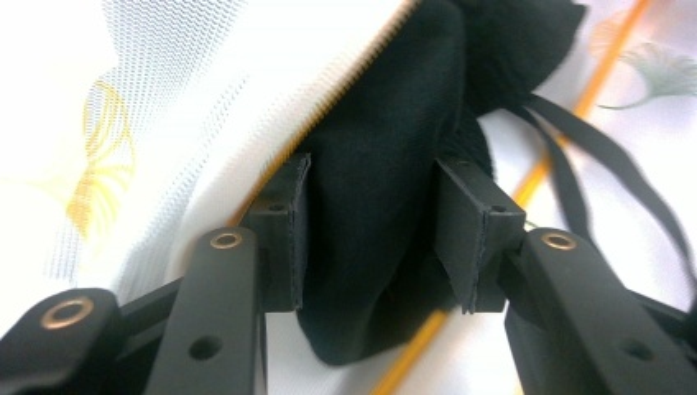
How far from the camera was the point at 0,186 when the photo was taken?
0.152 meters

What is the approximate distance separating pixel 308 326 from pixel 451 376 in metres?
0.051

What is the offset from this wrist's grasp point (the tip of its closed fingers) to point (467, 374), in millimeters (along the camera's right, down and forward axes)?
(34, 62, 7)

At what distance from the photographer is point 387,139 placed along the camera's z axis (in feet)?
0.300

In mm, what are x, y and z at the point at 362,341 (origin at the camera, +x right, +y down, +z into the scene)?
(4, 43, 108)

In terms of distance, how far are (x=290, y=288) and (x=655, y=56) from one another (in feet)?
0.742

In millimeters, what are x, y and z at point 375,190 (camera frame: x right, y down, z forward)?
(7, -2, 91)

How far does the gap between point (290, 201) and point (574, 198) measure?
0.125 m

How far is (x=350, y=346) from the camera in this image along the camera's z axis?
4.13 inches

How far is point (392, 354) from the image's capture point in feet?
0.375

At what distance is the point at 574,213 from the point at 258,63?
131 mm

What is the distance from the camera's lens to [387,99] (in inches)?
3.70

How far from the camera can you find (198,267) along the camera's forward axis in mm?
65

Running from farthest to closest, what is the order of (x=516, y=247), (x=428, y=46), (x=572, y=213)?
(x=572, y=213)
(x=428, y=46)
(x=516, y=247)

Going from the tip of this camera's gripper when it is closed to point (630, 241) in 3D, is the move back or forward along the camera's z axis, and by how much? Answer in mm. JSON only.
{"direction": "forward", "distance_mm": 27}

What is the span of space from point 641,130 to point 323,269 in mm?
166

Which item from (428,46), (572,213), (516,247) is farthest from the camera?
(572,213)

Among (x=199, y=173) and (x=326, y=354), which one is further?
(x=326, y=354)

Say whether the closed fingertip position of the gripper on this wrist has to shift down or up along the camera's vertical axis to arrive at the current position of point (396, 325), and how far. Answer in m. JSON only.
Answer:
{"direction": "down", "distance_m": 0.045}

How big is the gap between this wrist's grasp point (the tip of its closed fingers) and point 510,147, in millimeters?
88

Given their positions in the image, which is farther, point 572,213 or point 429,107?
point 572,213

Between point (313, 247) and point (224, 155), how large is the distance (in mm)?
34

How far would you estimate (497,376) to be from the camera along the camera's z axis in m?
0.114

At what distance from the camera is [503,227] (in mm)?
74

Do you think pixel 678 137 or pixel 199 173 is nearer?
pixel 199 173

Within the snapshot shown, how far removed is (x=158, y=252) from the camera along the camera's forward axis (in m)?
0.086

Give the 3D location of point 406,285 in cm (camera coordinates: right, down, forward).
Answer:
(1.8, 2.7, 10.9)
